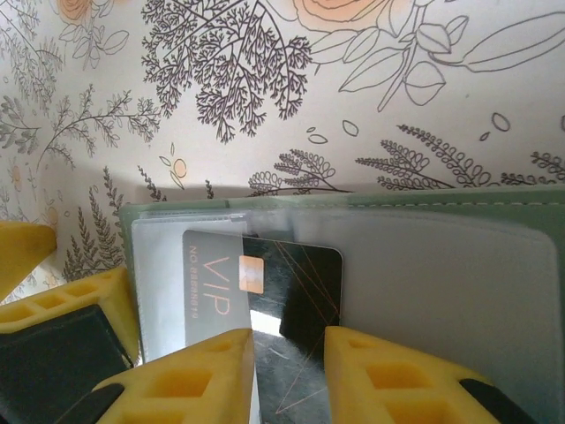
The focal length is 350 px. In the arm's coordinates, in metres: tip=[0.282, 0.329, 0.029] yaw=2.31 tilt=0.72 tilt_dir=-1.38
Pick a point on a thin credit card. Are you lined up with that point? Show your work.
Thin credit card: pixel (283, 283)
Going straight down, the gripper lands at: (307, 331)
Offset right in the image ~ -0.008 m
Offset up in the image ~ 0.014 m
Image right, in the arm's axes = (cos(yaw), sin(yaw)) = (cos(2.31), sin(2.31)) = (-0.674, 0.739)
Image up, in the arm's axes = (-sin(yaw), cos(yaw)) = (-0.739, -0.674)
Move = offset right * image right + offset up * image up = -0.008 * (-0.674, 0.739) + 0.014 * (-0.739, -0.674) = (-0.005, -0.015) m
New position = tip + move = (0.282, 0.329) + (-0.005, -0.015) = (0.277, 0.314) m
Distance to move = sqrt((-0.005)**2 + (-0.015)**2) = 0.016 m
Lined up (within 0.02 m)? 0.016 < 0.02, so yes
